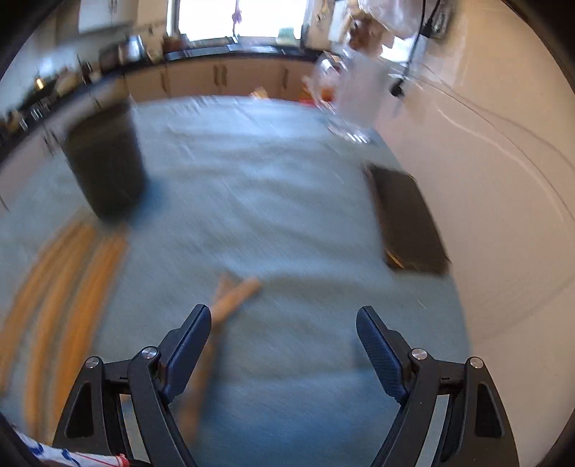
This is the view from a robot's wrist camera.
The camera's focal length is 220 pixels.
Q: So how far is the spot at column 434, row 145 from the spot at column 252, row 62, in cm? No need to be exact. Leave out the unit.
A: 117
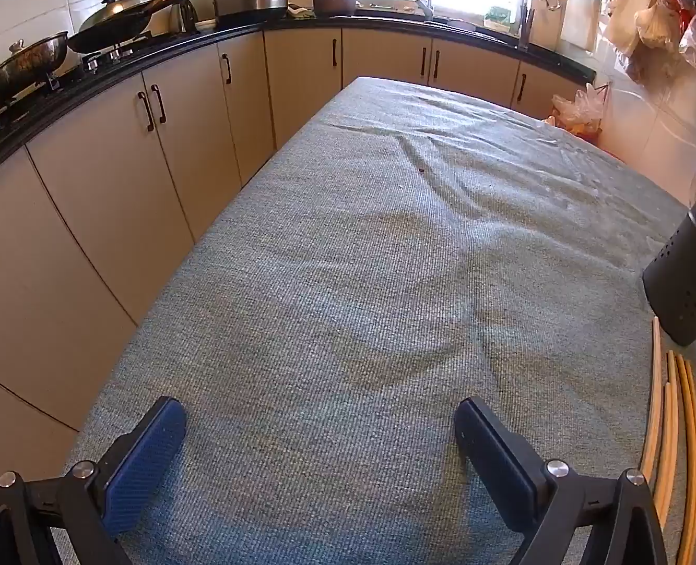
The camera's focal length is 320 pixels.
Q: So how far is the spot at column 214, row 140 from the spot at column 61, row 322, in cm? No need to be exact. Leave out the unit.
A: 82
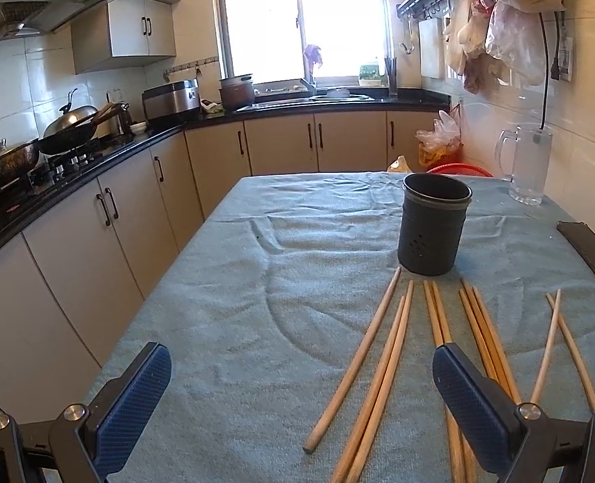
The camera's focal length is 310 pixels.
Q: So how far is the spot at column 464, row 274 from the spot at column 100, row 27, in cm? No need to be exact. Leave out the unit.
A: 185
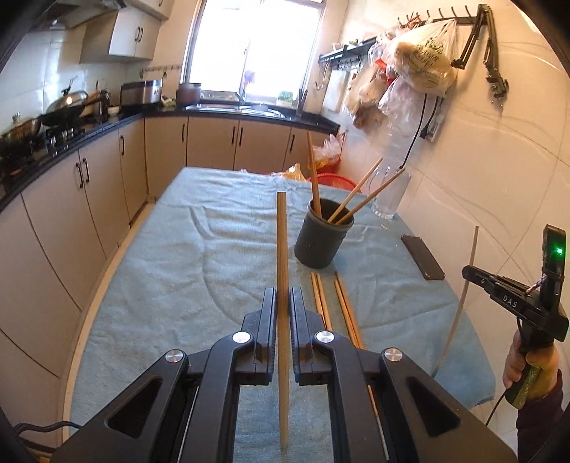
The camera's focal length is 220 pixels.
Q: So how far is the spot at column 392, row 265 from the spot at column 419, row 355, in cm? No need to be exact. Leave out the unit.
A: 22
